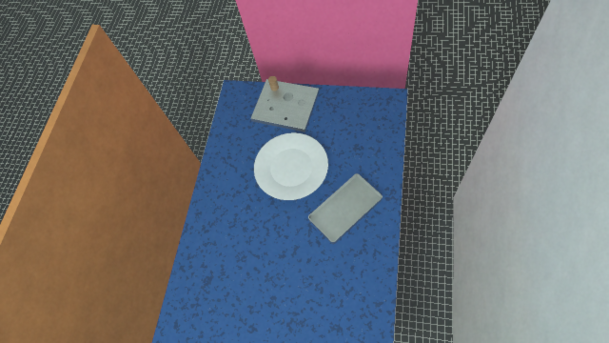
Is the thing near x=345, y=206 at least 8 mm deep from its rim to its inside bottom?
yes
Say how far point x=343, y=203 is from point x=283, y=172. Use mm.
166 mm
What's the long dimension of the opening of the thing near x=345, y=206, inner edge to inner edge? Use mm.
155 mm
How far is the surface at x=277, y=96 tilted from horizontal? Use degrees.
0 degrees
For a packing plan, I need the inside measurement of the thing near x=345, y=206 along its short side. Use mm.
82 mm
